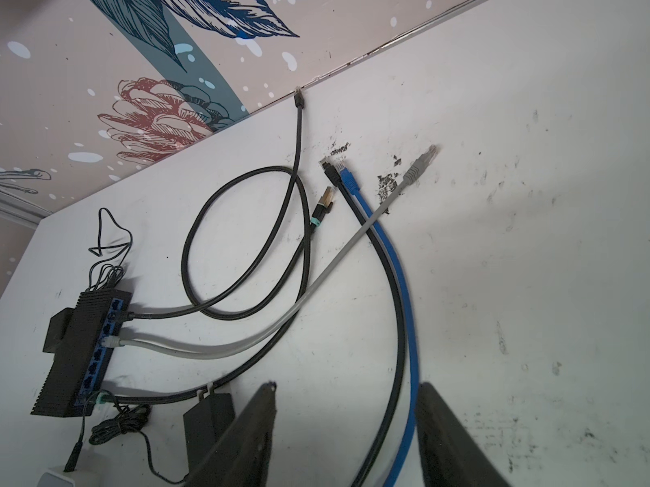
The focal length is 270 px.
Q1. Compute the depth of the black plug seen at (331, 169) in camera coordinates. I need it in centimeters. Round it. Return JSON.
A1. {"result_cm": 32}

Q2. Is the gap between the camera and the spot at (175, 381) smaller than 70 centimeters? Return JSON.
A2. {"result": true}

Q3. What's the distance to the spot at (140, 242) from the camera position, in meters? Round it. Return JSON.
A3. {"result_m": 0.46}

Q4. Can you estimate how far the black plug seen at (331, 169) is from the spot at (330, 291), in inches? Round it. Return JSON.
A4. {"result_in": 5}

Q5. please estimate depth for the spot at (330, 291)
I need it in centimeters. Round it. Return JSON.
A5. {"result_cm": 27}

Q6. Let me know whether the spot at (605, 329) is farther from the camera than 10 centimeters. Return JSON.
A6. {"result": true}

